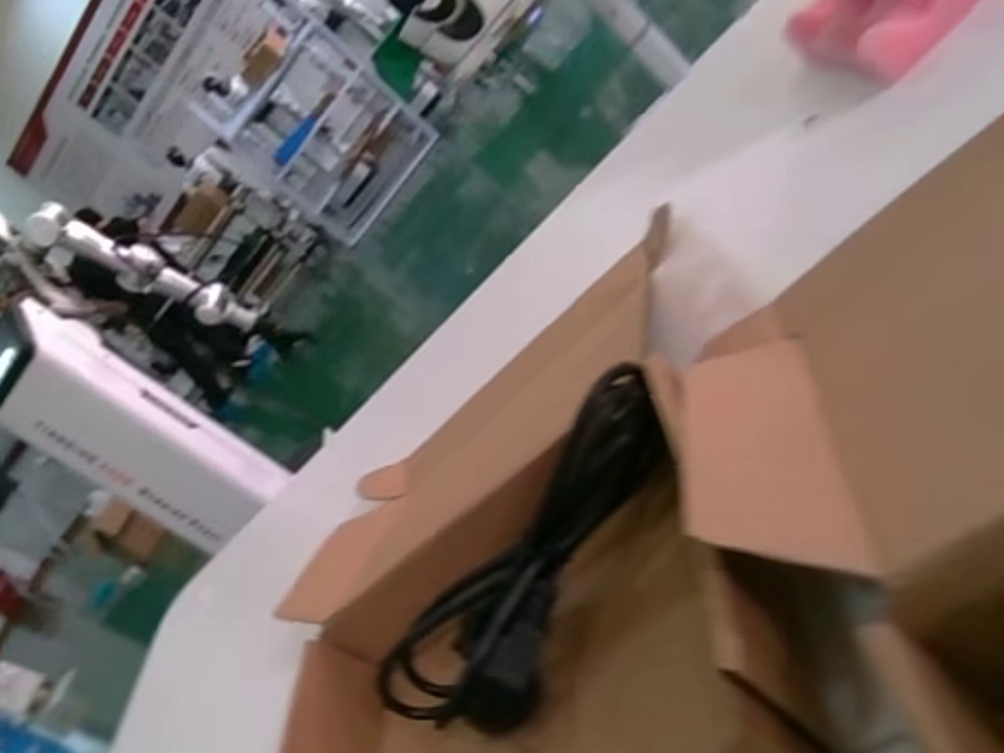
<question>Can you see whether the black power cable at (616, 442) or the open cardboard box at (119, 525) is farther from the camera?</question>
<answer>The open cardboard box</answer>
